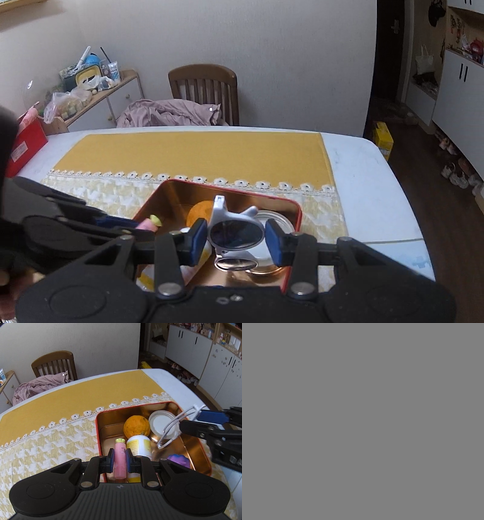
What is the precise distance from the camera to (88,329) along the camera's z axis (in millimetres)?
700

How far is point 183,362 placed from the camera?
1699 millimetres

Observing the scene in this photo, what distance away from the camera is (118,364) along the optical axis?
1105 millimetres

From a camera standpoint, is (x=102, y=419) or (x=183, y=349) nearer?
(x=102, y=419)

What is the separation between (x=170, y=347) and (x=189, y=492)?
259.6 cm

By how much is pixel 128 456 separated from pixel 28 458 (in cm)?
27.0

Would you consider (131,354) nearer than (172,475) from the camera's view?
No

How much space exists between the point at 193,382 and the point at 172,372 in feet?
1.523

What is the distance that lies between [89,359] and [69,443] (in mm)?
973

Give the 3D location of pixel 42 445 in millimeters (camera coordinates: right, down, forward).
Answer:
(-200, 55, 238)

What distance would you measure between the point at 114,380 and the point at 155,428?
244 millimetres

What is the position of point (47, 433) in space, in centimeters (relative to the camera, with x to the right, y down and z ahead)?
(-19.4, 2.4, 25.8)

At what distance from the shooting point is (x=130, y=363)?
1146mm

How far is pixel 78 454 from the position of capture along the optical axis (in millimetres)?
232

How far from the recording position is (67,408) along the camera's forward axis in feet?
1.017

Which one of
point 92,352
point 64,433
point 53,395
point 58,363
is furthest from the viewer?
point 92,352

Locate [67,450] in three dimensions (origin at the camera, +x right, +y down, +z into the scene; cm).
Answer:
(-12.2, 6.0, 23.5)

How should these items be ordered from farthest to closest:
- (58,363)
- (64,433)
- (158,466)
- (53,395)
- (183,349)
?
(183,349) → (58,363) → (53,395) → (64,433) → (158,466)

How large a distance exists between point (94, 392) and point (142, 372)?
8.90 inches

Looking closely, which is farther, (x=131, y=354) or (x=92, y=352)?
(x=131, y=354)

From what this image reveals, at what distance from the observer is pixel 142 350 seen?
2524mm

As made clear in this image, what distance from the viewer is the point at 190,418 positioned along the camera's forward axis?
29.3 centimetres

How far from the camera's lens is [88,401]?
32.5cm
